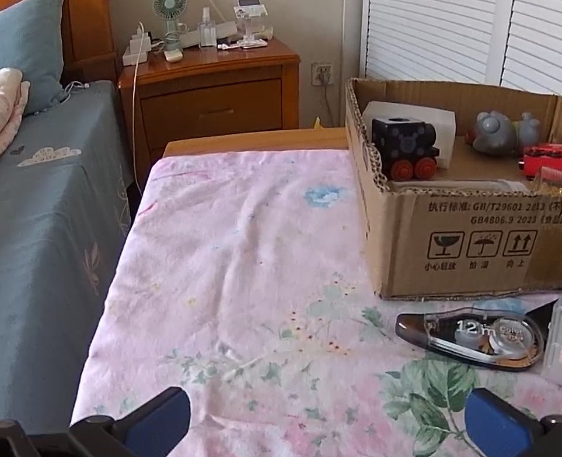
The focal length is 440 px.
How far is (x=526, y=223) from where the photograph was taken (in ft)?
0.716

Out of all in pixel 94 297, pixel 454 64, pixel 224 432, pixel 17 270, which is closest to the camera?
pixel 224 432

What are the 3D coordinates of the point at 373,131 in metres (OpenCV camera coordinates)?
(0.071, -0.078, 0.332)

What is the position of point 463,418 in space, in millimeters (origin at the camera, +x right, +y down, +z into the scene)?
(89, 92, 186)

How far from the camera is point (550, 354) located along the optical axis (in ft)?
0.646

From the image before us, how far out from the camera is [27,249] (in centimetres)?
48.7

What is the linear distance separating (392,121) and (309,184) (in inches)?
3.75

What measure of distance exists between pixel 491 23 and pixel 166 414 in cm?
93.8

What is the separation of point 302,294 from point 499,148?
247 mm

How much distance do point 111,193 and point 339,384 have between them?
30.68 inches

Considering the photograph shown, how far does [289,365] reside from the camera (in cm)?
22.1

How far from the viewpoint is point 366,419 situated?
19.2 cm

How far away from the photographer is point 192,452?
183 mm

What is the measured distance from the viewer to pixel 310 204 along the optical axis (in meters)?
0.352

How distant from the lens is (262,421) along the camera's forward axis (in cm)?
19.6

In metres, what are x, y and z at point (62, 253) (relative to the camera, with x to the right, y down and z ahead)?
(-0.292, 0.025, 0.529)

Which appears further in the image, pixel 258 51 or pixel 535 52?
pixel 258 51

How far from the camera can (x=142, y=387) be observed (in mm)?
215

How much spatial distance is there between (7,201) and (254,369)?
573mm

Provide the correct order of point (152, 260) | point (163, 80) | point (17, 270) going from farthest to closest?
1. point (163, 80)
2. point (17, 270)
3. point (152, 260)

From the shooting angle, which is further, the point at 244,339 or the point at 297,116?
the point at 297,116

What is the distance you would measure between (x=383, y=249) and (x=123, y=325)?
16.2cm
